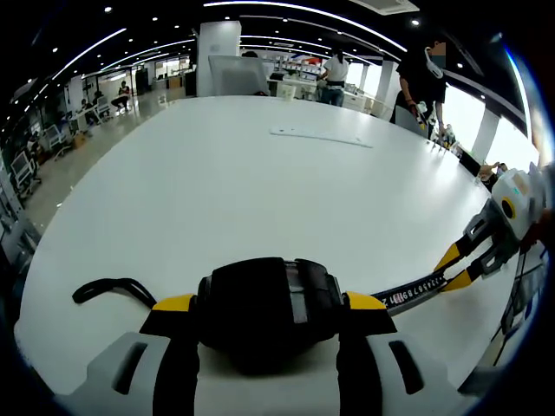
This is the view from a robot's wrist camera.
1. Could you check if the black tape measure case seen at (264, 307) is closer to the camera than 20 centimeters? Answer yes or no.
Yes.
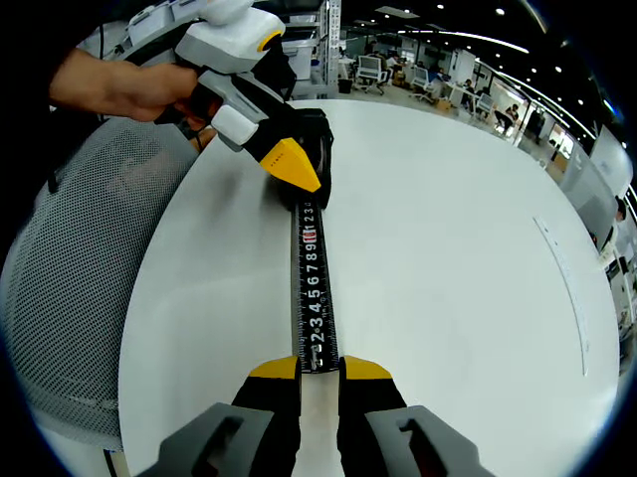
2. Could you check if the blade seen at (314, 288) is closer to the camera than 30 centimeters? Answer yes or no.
Yes.
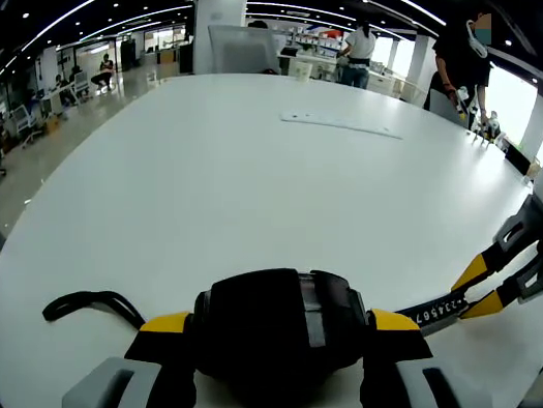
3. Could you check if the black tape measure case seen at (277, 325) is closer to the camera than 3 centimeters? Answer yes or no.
No.
